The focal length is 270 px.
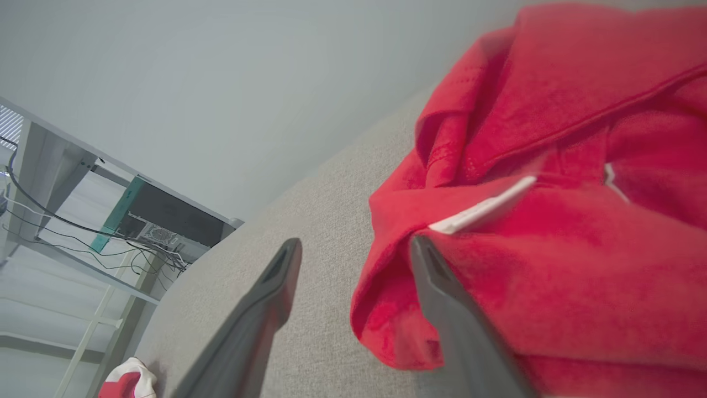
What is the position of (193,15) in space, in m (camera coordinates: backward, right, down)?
(-0.420, -0.252, -0.289)

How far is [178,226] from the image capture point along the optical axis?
1.064m

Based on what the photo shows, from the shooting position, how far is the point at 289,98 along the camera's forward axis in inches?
20.95

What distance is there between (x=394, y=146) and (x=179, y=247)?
1.119m

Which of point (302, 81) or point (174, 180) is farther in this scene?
point (174, 180)

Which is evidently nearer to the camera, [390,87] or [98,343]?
[390,87]

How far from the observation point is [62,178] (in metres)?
0.830

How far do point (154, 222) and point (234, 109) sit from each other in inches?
29.01

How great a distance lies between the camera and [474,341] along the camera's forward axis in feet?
0.209

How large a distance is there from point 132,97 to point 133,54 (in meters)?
0.084

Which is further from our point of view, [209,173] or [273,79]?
[209,173]

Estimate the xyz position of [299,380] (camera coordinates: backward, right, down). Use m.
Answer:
(-0.179, -0.035, 0.121)

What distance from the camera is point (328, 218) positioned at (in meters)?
0.272

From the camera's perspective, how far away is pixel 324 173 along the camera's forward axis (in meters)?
0.353

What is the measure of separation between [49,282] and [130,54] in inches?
61.14

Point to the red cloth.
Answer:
(552,220)

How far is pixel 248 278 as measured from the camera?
0.325 m

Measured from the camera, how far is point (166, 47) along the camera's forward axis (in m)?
0.449
